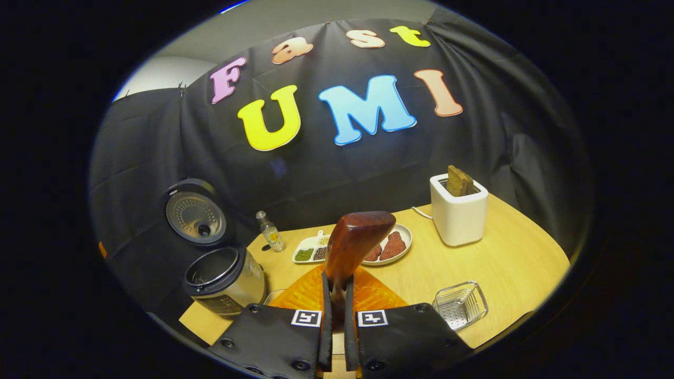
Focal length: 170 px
Q: Which has the larger distance to the camera, the spot at [475, 191] or the spot at [364, 280]?
A: the spot at [364, 280] B: the spot at [475, 191]
A: B
Q: what is distance of the spot at [347, 273] to the camera
A: 10 centimetres B: 19 centimetres
A: A
Q: The spot at [429, 292] is how far from the spot at [475, 191]?
A: 58 centimetres B: 30 centimetres
A: B
Q: The spot at [429, 292] is how far from the camera?
A: 26 centimetres B: 54 centimetres C: 37 centimetres
A: A
Q: In this picture, how far from the camera is the spot at [197, 156]?
A: 70 centimetres B: 33 centimetres
A: A
Q: What depth does the camera see the spot at [244, 140] at?
A: 69 centimetres B: 107 centimetres
A: A
Q: What's the spatial distance between the spot at [197, 156] and the spot at [244, 140]?
A: 16 centimetres B: 79 centimetres C: 36 centimetres
A: C
